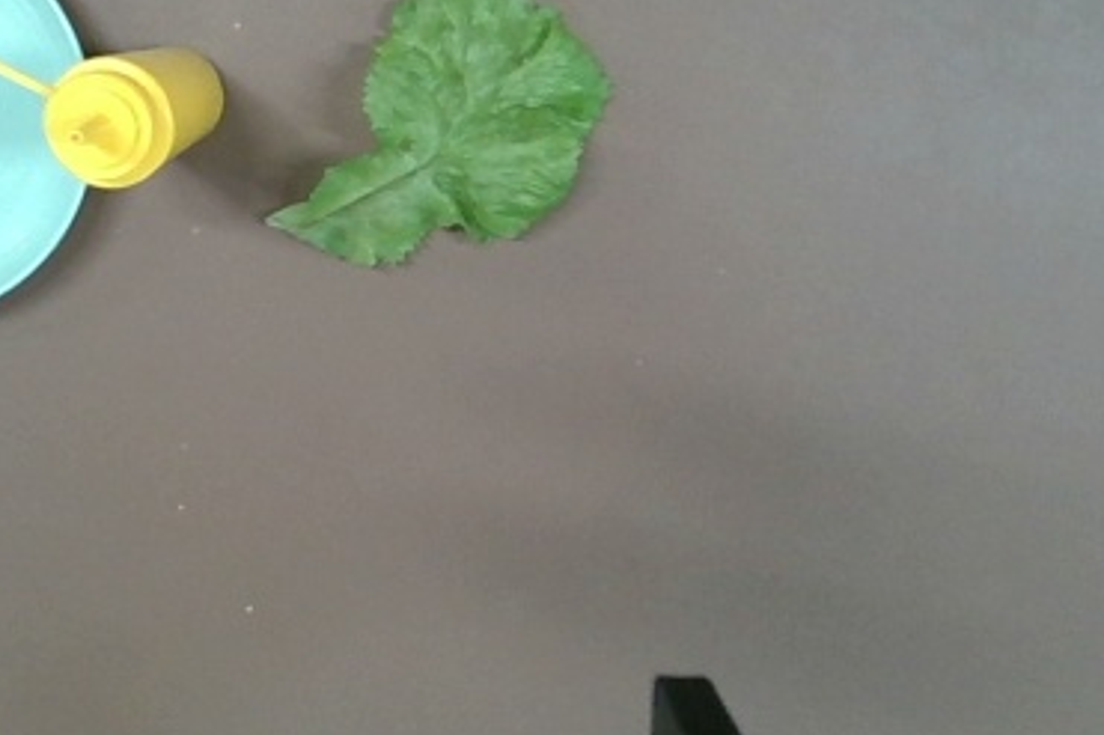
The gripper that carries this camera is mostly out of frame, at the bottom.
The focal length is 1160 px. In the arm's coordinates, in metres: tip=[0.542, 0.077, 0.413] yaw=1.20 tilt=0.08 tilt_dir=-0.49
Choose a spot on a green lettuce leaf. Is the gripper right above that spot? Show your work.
Green lettuce leaf: at (489, 96)
Going straight down, the gripper lands at: (377, 243)
Offset right in the picture ≈ 0.055 m
Offset up in the picture ≈ 0.071 m
Picture right, in the arm's axes = (cos(yaw), sin(yaw)) = (cos(1.20), sin(1.20)) = (0.362, 0.932)
Picture up, in the arm's axes = (-sin(yaw), cos(yaw)) = (-0.932, 0.362)
Move = offset right × picture right + offset up × picture up = 0.055 × (0.362, 0.932) + 0.071 × (-0.932, 0.362) = (-0.046, 0.077) m
Target = tip + move = (0.542, 0.077) + (-0.046, 0.077) = (0.496, 0.154) m
Distance to move = √((-0.046)² + 0.077²) = 0.090 m
Lined up (within 0.02 m)? 0.090 ≥ 0.02, so no
